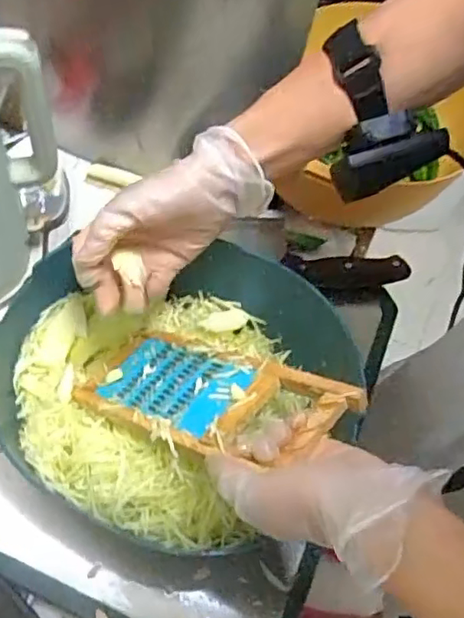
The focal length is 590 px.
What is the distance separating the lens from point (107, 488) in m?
0.437

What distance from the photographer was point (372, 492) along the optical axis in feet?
1.013

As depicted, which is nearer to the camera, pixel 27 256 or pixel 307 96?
pixel 307 96

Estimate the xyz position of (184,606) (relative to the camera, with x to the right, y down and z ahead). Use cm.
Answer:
(-4.1, 24.6, 46.7)

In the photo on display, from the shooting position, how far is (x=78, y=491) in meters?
0.435

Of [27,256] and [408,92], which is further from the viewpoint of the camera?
[27,256]

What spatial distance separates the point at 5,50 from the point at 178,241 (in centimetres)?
19.7

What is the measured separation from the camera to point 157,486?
0.435 metres

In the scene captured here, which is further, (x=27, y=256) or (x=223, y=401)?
(x=27, y=256)

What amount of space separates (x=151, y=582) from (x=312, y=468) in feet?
0.744

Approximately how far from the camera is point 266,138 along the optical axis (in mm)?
430

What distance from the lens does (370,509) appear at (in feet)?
0.985

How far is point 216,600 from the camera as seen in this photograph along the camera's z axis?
47.3 centimetres

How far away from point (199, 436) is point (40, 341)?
0.621 feet

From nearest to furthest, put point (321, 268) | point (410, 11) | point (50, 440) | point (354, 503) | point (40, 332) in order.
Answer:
1. point (354, 503)
2. point (410, 11)
3. point (50, 440)
4. point (40, 332)
5. point (321, 268)

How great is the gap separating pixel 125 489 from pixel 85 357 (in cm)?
14.0

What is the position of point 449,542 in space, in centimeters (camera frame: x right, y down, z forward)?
(10.7, 12.0, 31.1)

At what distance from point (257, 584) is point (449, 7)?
432 millimetres

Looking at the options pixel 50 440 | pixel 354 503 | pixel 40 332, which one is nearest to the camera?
pixel 354 503

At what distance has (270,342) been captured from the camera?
55.3cm

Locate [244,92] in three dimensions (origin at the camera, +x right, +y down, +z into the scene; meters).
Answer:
(0.009, -0.300, 0.882)

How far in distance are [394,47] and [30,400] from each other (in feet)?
1.237

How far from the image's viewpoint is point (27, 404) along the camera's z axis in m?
0.494
